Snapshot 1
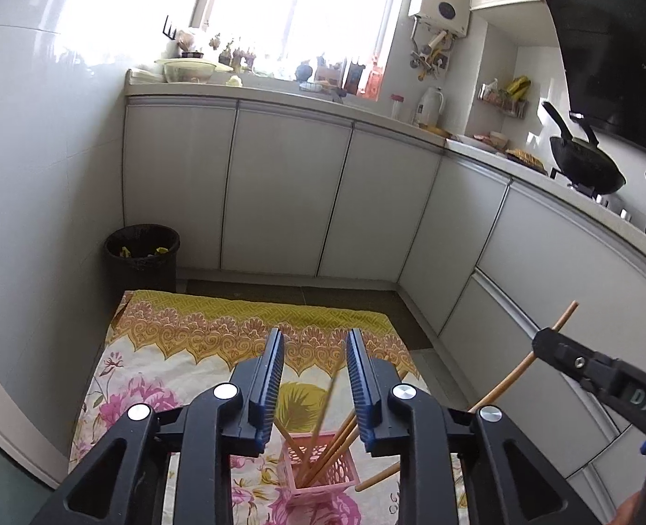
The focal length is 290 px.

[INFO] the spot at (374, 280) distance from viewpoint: 132.0 centimeters
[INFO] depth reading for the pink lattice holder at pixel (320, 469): 28.3 centimeters
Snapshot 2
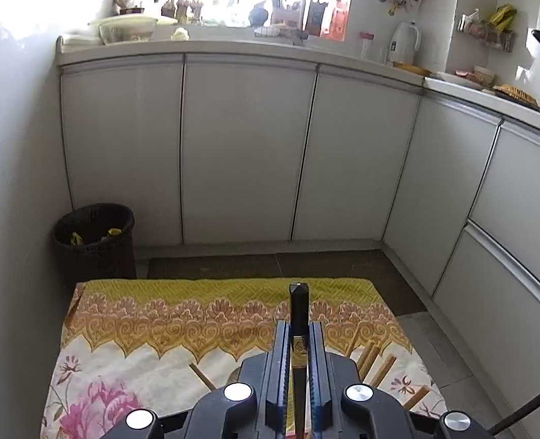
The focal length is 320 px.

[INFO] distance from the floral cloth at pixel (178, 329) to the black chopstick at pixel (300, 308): 42.5 centimeters
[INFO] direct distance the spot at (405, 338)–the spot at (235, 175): 72.2 centimeters
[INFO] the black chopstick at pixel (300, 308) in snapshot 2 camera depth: 11.4 centimeters
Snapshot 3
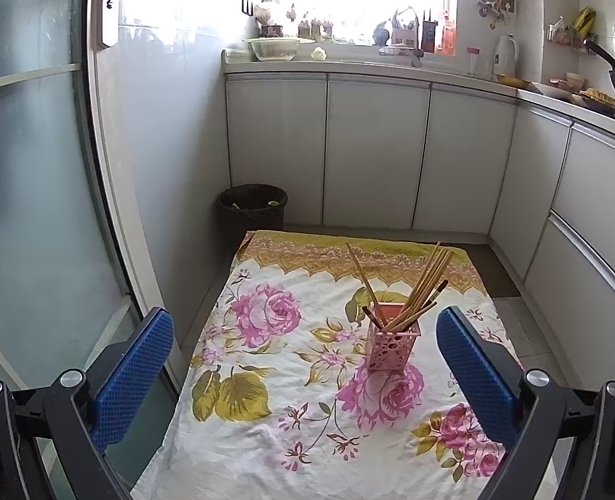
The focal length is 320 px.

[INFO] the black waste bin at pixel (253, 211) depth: 106.7 centimeters
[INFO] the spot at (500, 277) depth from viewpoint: 123.9 centimeters
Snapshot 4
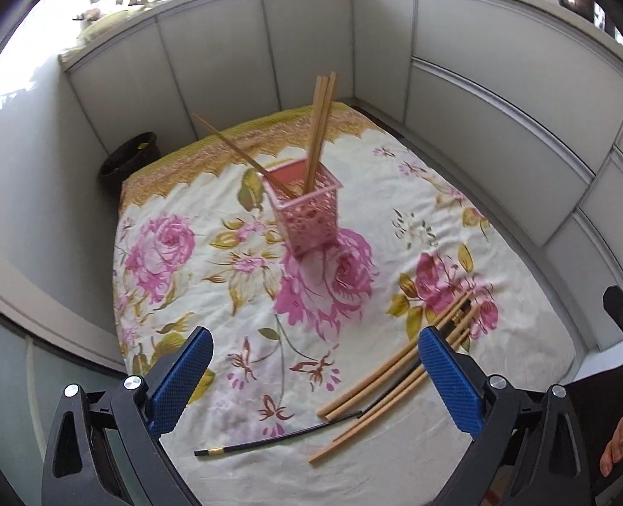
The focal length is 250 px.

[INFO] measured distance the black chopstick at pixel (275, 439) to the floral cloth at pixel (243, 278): 20.8 centimeters
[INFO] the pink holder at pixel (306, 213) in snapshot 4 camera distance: 28.9 centimeters
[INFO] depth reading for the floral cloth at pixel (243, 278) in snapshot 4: 33.3 centimeters
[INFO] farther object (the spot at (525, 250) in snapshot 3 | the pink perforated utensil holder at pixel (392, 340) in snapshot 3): the spot at (525, 250) in snapshot 3
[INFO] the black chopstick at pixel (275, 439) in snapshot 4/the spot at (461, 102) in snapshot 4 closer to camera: the black chopstick at pixel (275, 439) in snapshot 4
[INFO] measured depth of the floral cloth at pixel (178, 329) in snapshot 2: 47.9 centimeters
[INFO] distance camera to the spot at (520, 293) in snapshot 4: 26.9 centimeters
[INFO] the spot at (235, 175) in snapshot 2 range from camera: 102.1 centimeters
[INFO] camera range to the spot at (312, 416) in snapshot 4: 22.8 centimeters
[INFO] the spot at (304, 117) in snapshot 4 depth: 55.4 centimeters
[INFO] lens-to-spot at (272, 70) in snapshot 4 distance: 87.2 centimeters
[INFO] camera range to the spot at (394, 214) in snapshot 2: 119.8 centimeters
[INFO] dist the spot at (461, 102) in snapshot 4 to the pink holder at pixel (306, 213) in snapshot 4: 72.8 centimeters
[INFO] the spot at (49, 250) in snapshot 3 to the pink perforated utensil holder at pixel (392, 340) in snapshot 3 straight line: 50.3 centimeters
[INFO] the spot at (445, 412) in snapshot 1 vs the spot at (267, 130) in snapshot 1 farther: the spot at (267, 130) in snapshot 1
